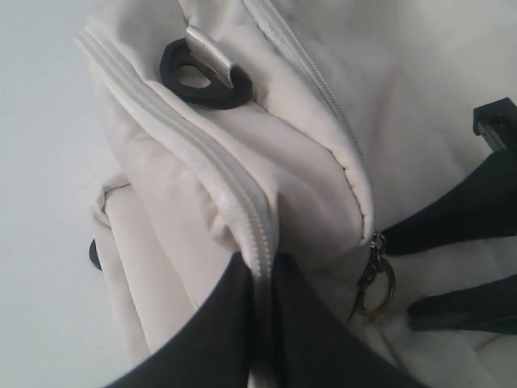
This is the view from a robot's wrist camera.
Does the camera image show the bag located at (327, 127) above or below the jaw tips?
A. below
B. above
B.
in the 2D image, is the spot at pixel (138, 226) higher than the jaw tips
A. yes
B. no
A.
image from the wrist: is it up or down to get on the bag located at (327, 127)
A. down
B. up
B.
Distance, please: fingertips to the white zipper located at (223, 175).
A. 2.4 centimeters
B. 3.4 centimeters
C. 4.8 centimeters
B.
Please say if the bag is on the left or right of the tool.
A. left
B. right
B.
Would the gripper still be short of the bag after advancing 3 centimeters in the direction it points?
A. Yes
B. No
A.
